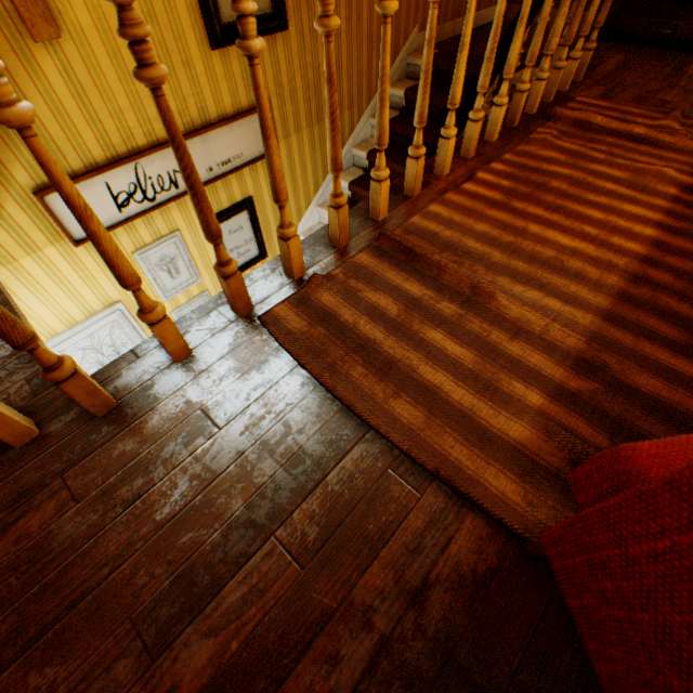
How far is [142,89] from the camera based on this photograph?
2.46m

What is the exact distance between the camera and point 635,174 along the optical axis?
2219 mm

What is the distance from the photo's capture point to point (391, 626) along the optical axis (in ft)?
3.04

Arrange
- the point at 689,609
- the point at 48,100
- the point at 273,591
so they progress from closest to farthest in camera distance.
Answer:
1. the point at 689,609
2. the point at 273,591
3. the point at 48,100

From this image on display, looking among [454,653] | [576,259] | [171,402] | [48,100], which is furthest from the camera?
[48,100]

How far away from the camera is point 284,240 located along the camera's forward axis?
1.61 meters

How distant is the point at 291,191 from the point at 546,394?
11.6 ft

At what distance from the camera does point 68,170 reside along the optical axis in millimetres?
2391

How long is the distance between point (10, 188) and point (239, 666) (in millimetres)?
2946

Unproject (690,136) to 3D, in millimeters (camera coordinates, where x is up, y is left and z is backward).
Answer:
(1477, -2424, -2443)

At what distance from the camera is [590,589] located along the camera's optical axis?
0.60 m

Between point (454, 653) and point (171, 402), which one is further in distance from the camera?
point (171, 402)

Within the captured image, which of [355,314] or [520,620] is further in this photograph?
[355,314]

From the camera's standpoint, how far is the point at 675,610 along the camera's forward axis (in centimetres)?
44

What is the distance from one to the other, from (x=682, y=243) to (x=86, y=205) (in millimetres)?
2631

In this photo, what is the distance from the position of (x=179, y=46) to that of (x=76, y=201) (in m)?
2.38

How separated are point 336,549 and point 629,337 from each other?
143cm

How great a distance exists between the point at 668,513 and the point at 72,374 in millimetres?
1514

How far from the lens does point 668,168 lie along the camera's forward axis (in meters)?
2.26

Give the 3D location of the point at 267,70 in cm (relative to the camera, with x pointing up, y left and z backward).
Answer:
(242, 69, -304)

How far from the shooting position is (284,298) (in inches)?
67.0

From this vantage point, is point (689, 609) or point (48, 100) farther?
point (48, 100)

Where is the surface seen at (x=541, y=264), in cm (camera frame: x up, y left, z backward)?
(41, -99, -175)
